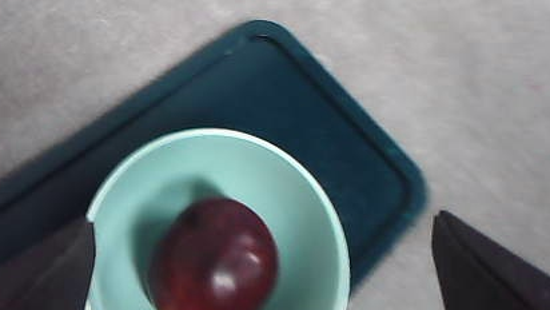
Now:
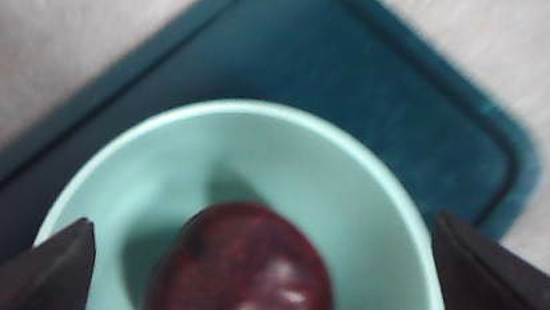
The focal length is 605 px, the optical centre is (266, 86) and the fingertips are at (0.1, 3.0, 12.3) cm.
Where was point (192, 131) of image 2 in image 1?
[186, 149]
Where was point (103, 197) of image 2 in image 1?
[125, 191]
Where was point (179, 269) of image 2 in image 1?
[180, 233]
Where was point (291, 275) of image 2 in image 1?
[253, 243]
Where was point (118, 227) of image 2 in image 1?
[131, 214]
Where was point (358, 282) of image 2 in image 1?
[295, 260]
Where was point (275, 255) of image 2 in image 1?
[243, 230]
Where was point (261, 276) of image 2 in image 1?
[234, 242]
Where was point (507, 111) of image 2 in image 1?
[407, 155]
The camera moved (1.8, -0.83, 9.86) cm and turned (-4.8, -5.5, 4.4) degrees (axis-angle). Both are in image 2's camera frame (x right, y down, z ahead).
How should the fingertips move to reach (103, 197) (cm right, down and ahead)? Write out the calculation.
In image 1: (125, 191)
Lens distortion: small
With the camera's turn undone = (125, 191) rotated by (4.8, 5.5, -4.4) degrees = (193, 146)
Disparity in x = 193 - 103 = 90 px
Pixels from centre = 193 - 266 = -73 px
Depth = (focal length * move right - pixels from centre * move ahead) / disparity = (605 * 1.8 - (-73) * 9.86) / 90 = (1089 - (-719.78)) / 90 = 1808.78 / 90 = 20.1 cm
Right of the camera = (x - centre x) * depth / focal length = (103 - 266) * 20.1 / 605 = -5.4 cm
Down from the camera = (y - centre y) * depth / focal length = (197 - 86) * 20.1 / 605 = 3.7 cm
Offset = (right, down, depth) - fingertips = (-5.4, 3.7, 20.1) - (0.1, 3.0, 12.3) = (-5.5, 0.7, 7.8) cm
Would closing now pinch that exact spot? no
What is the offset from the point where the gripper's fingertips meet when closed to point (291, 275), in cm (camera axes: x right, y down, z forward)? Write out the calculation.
In image 1: (253, 243)
Lens distortion: small
With the camera's turn undone = (253, 243) rotated by (4.8, 5.5, -4.4) degrees = (321, 189)
Disparity in y = 189 - 275 = -86 px
Pixels from centre = 189 - 86 = 103 px
Depth = (focal length * move down - pixels from centre * move ahead) / disparity = (605 * (-0.83) - 103 * 9.86) / (-86) = (-502.15 - 1015.58) / (-86) = -1517.73 / (-86) = 17.6 cm
Right of the camera = (x - centre x) * depth / focal length = (291 - 266) * 17.6 / 605 = 0.7 cm
Down from the camera = (y - centre y) * depth / focal length = (275 - 86) * 17.6 / 605 = 5.5 cm
Offset = (right, down, depth) - fingertips = (0.7, 5.5, 17.6) - (0.1, 3.0, 12.3) = (0.6, 2.5, 5.3) cm
Would closing now pinch that exact spot? no
